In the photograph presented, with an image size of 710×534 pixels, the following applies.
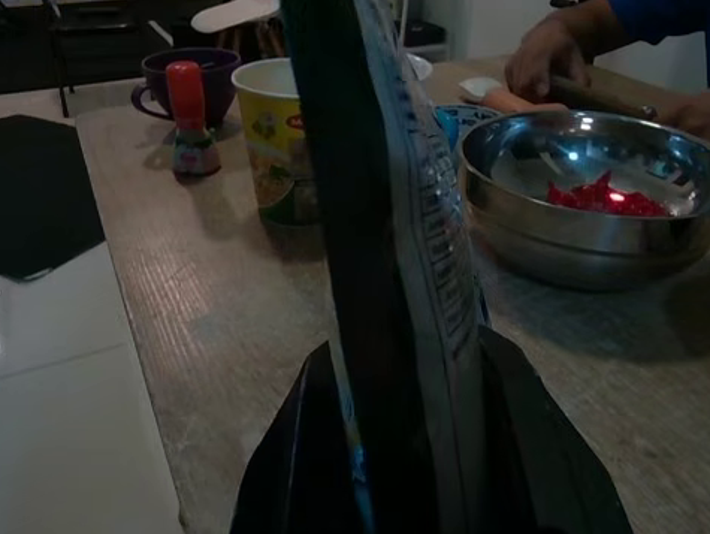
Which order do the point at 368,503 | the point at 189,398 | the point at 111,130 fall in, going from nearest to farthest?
1. the point at 368,503
2. the point at 189,398
3. the point at 111,130

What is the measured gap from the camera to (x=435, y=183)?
0.224ft

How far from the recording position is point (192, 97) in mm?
505

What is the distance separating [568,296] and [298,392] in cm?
31.8

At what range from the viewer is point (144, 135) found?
24.44 inches

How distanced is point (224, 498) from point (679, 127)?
41.1 cm

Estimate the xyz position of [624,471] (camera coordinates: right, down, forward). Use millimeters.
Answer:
(113, 85, 255)

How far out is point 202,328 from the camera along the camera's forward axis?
33.6 cm

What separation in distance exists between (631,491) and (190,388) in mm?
200

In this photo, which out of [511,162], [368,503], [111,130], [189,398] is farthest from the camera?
[111,130]

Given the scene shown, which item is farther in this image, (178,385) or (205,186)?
(205,186)

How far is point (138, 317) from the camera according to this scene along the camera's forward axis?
1.129ft

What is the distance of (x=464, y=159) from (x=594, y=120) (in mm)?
119

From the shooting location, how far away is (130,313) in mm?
349

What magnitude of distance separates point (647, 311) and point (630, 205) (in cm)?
7.9

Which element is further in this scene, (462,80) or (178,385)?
(462,80)

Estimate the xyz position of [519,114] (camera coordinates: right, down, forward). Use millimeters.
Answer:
(119, -110, 431)

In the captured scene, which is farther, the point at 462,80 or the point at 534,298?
the point at 462,80

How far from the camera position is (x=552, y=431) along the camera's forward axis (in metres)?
0.072

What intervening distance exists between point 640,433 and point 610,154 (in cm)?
22.2

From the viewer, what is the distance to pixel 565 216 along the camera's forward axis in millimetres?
326

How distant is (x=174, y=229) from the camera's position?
44.1 cm

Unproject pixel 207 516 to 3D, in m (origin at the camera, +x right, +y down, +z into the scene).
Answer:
(-0.056, 0.095, 0.233)
